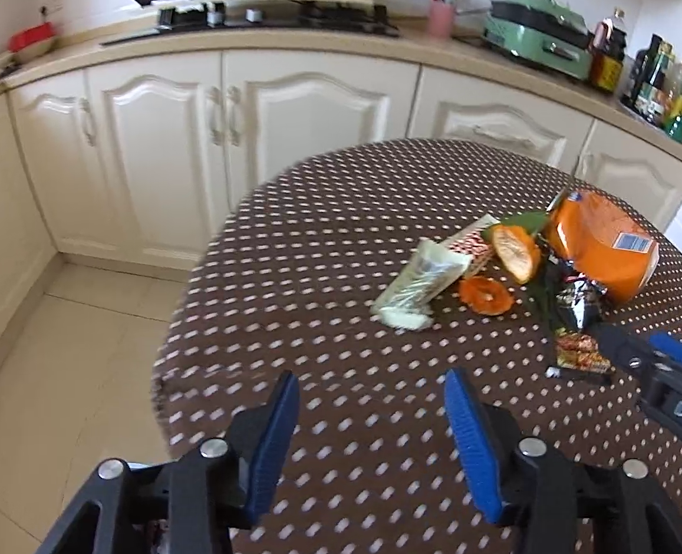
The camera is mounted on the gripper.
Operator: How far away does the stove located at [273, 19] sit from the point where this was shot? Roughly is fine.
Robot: 690 millimeters
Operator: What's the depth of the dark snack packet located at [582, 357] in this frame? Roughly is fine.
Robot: 196 millimeters
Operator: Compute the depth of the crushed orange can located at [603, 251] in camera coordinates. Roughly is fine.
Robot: 235 millimeters
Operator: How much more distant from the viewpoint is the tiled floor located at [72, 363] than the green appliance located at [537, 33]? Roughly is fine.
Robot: 279 millimeters
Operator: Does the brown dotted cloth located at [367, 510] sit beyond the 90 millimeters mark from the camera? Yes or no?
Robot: yes
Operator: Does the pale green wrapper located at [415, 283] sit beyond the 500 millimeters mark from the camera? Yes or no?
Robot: no
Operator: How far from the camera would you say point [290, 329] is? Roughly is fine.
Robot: 199 millimeters
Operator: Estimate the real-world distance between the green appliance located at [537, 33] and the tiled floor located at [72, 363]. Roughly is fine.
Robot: 1526 millimeters
